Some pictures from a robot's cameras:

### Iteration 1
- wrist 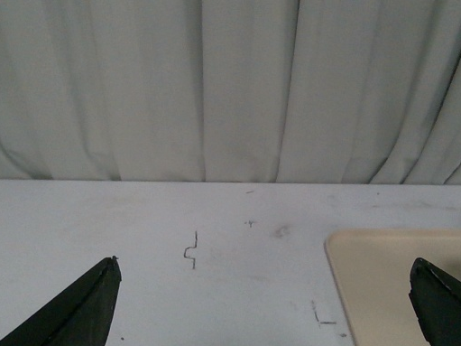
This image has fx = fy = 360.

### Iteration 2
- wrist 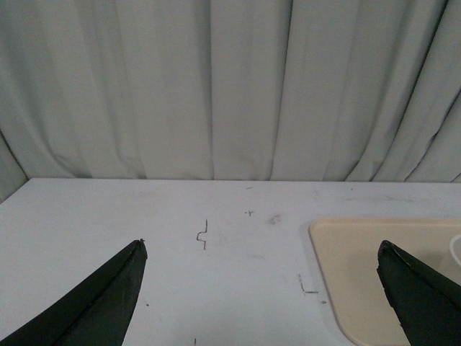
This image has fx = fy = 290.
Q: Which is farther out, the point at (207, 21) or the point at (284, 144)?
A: The more distant is the point at (284, 144).
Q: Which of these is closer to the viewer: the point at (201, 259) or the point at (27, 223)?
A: Closer: the point at (201, 259)
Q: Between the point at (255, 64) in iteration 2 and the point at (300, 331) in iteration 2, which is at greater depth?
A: Looks like the point at (255, 64) in iteration 2.
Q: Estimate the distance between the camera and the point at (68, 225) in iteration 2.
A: 49 cm.
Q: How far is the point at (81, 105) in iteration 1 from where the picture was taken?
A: Looks like 52 cm.
